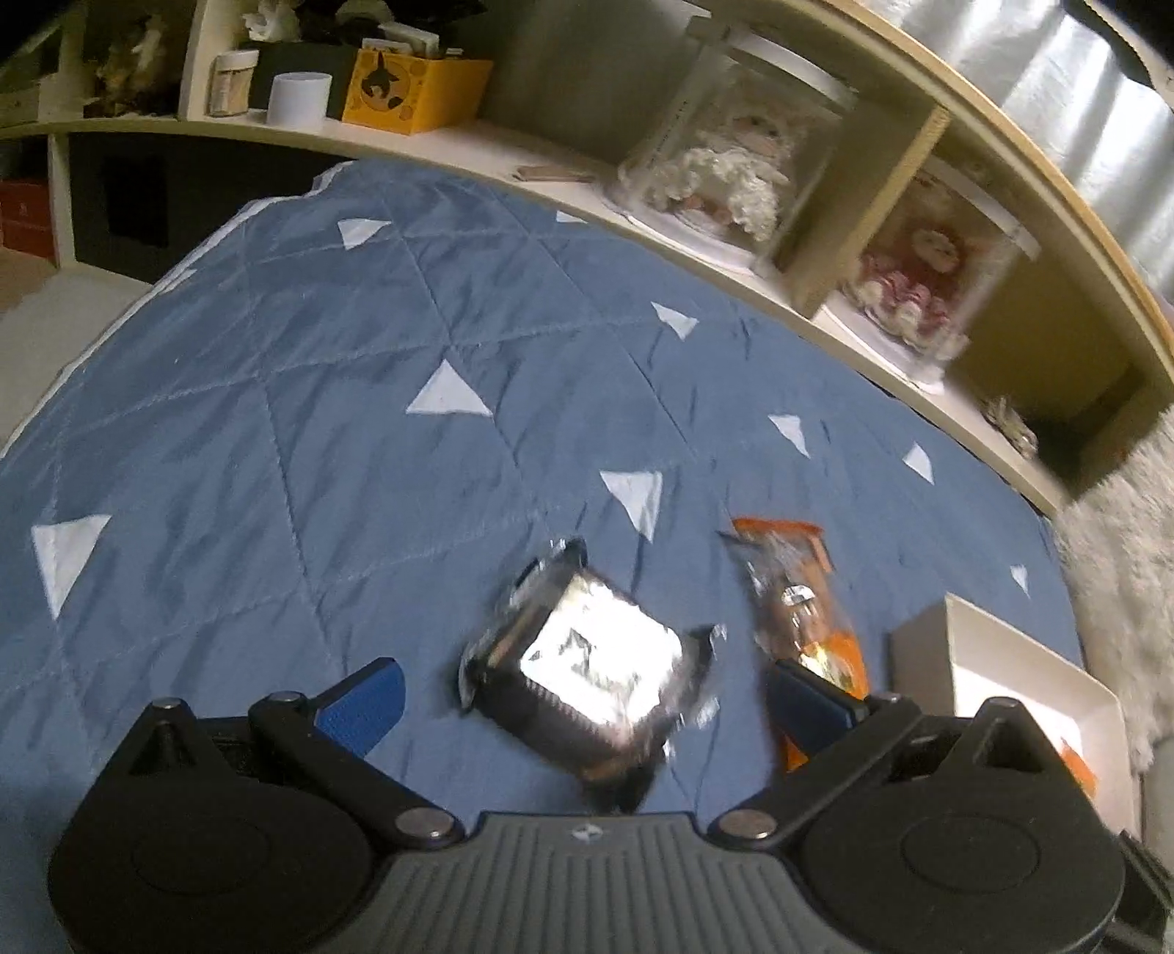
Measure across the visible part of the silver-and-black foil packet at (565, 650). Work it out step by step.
Actual size ≈ 7.9 cm
Endpoints: (498, 608), (679, 724)
Size in the image = √((679 - 498)² + (724 - 608)²) = 215 px
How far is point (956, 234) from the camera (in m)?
0.41
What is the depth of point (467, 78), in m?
0.45
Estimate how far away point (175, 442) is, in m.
0.17
